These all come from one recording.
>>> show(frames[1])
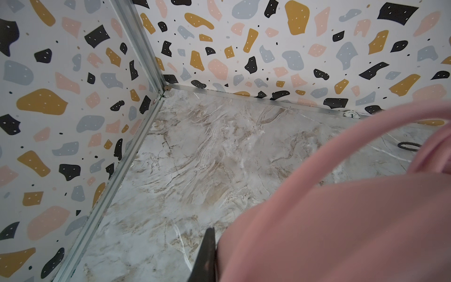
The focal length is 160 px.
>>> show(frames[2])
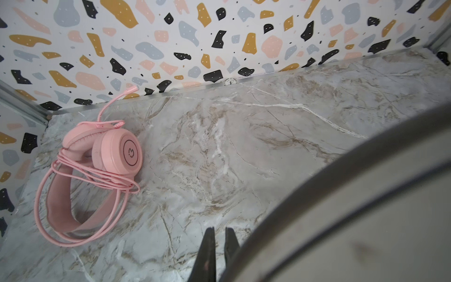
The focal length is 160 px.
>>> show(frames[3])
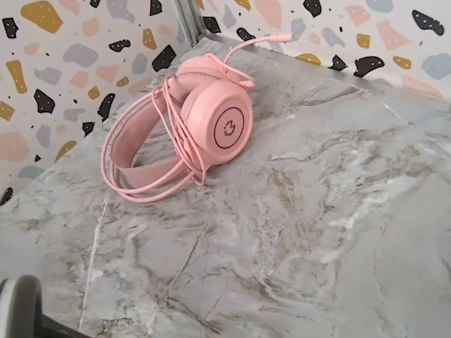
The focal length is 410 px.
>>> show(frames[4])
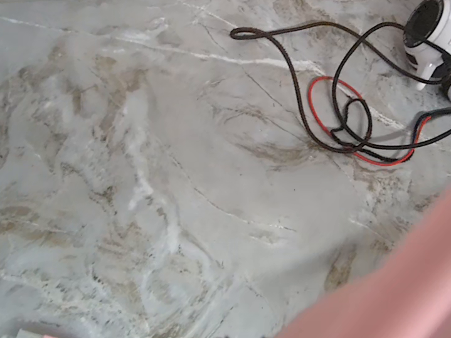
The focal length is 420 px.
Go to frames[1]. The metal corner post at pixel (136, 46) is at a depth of 40.9 cm.
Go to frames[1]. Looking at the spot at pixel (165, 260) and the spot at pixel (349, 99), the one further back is the spot at pixel (349, 99).
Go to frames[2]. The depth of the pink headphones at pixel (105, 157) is 28.1 cm.
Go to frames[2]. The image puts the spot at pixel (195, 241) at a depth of 29.7 cm.
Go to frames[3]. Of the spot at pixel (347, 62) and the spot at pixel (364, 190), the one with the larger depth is the spot at pixel (347, 62).
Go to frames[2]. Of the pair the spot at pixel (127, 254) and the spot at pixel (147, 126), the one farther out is the spot at pixel (147, 126).
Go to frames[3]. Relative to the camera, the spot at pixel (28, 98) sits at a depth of 70.5 cm.
